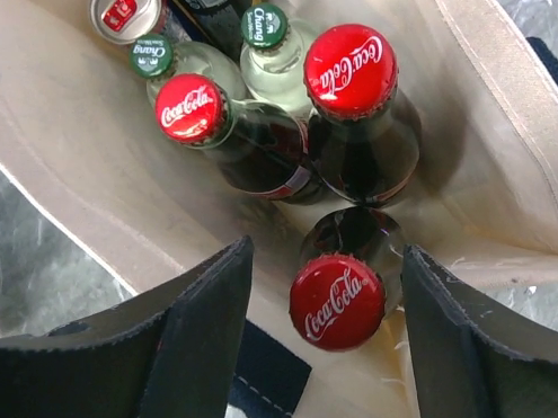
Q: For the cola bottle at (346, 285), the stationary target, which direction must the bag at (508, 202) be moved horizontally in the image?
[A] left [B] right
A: A
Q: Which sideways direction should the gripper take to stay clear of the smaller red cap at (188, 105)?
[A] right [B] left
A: A
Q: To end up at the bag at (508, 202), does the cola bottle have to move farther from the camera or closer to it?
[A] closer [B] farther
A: B
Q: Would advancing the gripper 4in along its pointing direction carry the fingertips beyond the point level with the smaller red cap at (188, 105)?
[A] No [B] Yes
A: B
